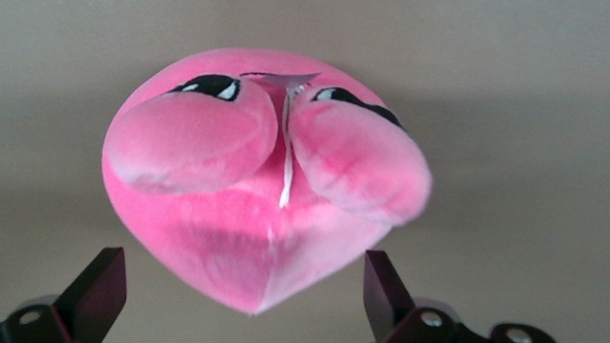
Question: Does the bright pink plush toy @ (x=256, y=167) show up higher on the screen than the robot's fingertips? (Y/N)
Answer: Y

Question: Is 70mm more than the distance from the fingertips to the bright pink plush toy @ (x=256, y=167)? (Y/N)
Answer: Y

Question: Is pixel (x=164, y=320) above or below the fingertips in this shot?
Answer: below

